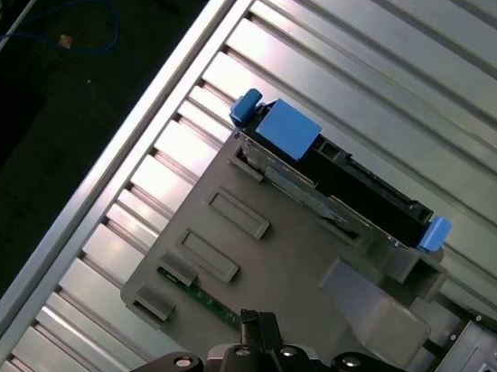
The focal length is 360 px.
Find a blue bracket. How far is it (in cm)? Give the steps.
Pixel: (439, 228)
Edges: (426, 251), (445, 219)
Size in pixels = √((445 − 426)² + (251 − 219)²) = 37 px
Real size ≈ 1.7 cm
Depth = focal length × real size / size in pixels = 360 × 1.7 / 37 = 16.5 cm
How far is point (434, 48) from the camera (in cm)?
32.4
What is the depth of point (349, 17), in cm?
33.0
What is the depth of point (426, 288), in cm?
28.0
